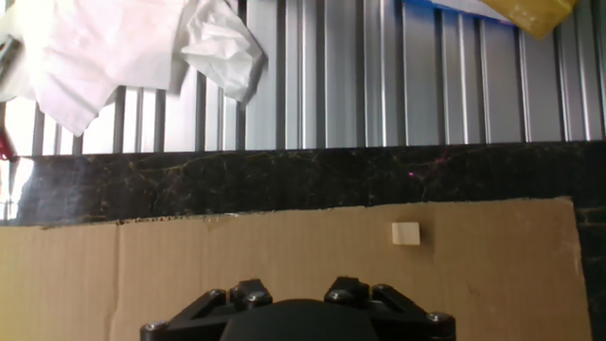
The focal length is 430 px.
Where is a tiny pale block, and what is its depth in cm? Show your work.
Pixel: (407, 233)
Endpoints: (392, 233), (419, 233)
Size in pixels = 419 − 392 = 27 px
Physical size ≈ 2.4 cm
Distance from the camera = focal length × physical size / size in pixels = 430 × 2.4 / 27 = 38.2 cm
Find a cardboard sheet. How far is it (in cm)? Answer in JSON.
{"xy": [237, 256], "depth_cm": 39.9}
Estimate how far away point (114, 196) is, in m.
0.411
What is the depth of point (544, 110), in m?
0.425
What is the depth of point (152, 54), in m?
0.421
